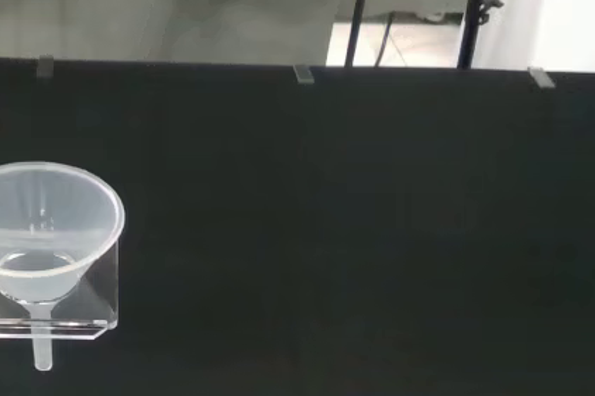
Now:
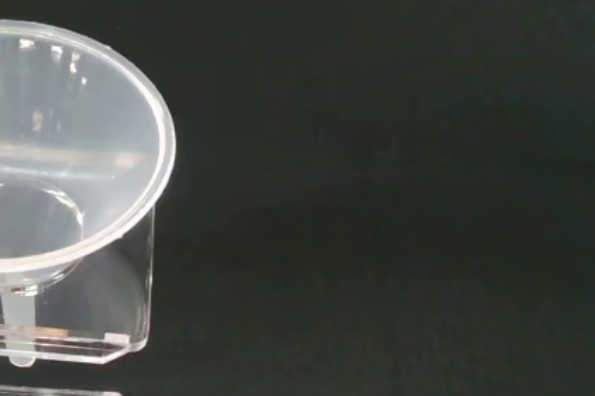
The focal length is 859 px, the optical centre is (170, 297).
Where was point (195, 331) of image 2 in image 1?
[157, 372]
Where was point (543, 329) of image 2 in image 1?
[405, 355]
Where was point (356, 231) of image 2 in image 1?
[269, 300]
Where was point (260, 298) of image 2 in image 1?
[202, 347]
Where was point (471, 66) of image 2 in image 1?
[349, 185]
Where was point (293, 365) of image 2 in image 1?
[228, 389]
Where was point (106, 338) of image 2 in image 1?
[94, 322]
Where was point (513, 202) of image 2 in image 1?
[382, 273]
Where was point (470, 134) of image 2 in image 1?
[349, 230]
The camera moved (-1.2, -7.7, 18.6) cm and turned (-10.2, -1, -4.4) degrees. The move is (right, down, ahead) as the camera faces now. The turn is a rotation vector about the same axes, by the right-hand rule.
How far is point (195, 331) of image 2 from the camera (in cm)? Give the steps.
In image 1: (157, 372)
Lens distortion: small
With the camera's turn undone = (157, 372) rotated by (10.2, 1, 4.4) degrees = (172, 218)
Disparity in y = 218 - 331 = -113 px
Pixels from centre = 218 - 297 = -79 px
Depth = (focal length × move down - pixels from centre × move ahead) / disparity = (859 × (-7.7) - (-79) × 18.6) / (-113) = (-6614.3 - (-1469.4)) / (-113) = -5144.9 / (-113) = 45.5 cm
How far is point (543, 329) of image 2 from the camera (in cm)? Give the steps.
In image 1: (405, 355)
Lens distortion: small
With the camera's turn undone = (405, 355) rotated by (10.2, 1, 4.4) degrees = (422, 220)
Disparity in x = 422 - 543 = -121 px
Pixels from centre = 422 - 170 = 252 px
Depth = (focal length × move right - pixels from centre × move ahead) / disparity = (859 × (-1.2) - 252 × 18.6) / (-121) = (-1030.8 - 4687.2) / (-121) = -5718 / (-121) = 47.3 cm
